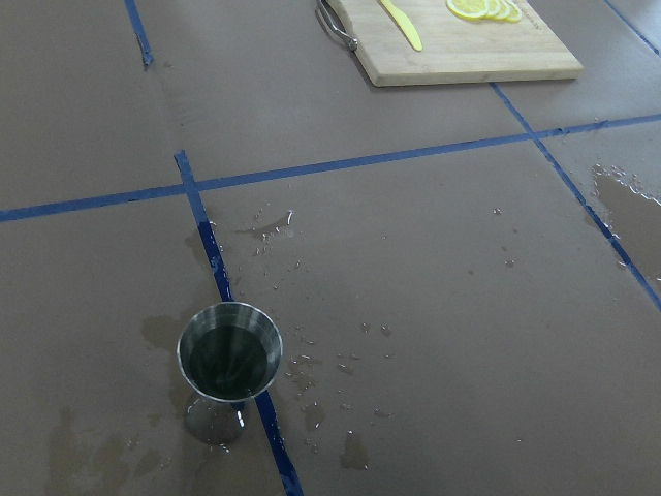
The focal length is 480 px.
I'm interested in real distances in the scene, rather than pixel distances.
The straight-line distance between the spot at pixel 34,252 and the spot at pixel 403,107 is 383 mm.
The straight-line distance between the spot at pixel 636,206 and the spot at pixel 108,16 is 610 mm.
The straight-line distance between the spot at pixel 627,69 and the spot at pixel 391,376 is 656 mm.
